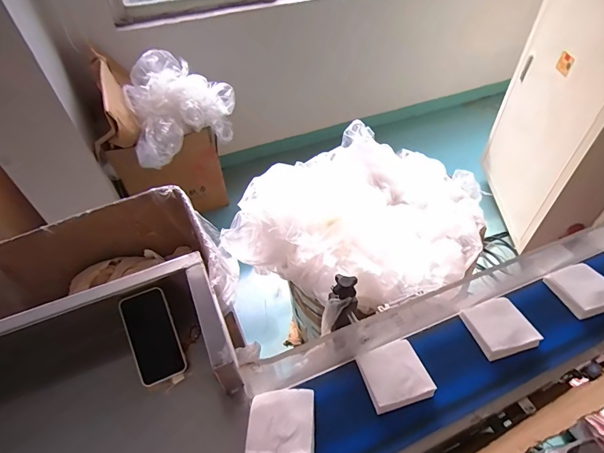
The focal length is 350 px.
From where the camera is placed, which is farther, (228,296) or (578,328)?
(228,296)

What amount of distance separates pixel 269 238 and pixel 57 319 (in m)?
0.50

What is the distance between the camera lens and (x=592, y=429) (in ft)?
3.62

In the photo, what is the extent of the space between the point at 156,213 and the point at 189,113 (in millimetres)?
749

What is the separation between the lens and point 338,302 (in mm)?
609

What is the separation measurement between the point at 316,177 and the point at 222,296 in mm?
457

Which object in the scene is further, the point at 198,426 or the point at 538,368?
the point at 198,426

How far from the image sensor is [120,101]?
149.1cm

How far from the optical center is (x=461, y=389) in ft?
1.86

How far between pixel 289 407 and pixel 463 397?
276mm

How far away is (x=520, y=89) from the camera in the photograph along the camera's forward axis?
1766 millimetres

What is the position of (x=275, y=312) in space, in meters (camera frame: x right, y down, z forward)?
(-0.129, 0.418, 1.706)

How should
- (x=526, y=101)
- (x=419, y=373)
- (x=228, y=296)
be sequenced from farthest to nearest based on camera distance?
(x=526, y=101) > (x=228, y=296) > (x=419, y=373)

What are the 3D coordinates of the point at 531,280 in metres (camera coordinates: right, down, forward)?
(0.458, 0.108, 0.700)

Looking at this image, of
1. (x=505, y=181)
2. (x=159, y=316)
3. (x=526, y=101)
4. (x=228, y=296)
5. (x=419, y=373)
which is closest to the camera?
(x=419, y=373)

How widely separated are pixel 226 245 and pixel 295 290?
0.944 ft

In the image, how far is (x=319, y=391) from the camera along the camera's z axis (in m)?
0.58

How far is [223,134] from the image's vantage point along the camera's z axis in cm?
174.4

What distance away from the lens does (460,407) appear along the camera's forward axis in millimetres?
547

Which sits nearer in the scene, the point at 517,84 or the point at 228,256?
the point at 228,256

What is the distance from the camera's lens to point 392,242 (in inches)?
39.93

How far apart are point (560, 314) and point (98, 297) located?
83.4cm

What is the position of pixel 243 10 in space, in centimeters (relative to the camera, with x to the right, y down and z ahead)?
(-32.4, -119.4, 193.9)
